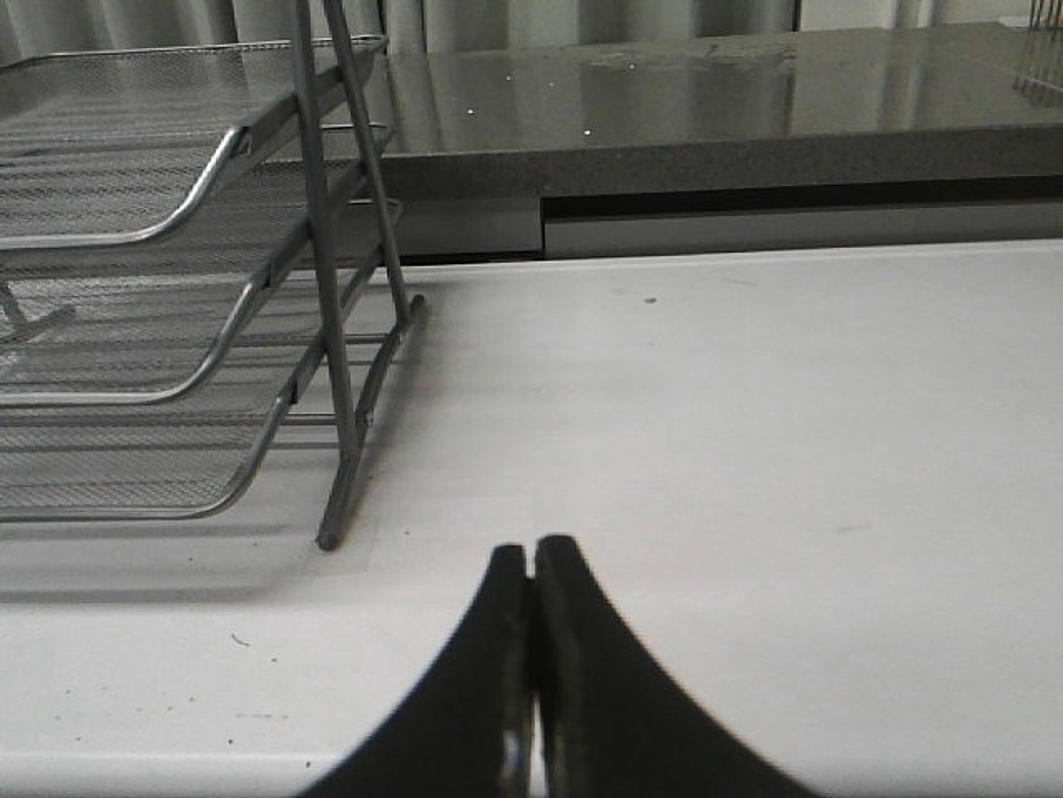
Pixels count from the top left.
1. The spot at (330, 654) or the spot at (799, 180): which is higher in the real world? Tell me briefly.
It's the spot at (799, 180).
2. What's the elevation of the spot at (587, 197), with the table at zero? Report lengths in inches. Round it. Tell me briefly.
It's 2 inches up.
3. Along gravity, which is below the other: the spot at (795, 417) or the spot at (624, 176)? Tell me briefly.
It's the spot at (795, 417).
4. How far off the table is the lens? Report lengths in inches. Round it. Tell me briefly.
It's 10 inches up.
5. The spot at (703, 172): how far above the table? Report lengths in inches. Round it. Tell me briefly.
Its height is 3 inches.
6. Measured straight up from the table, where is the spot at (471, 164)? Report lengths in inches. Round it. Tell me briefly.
It's 3 inches up.
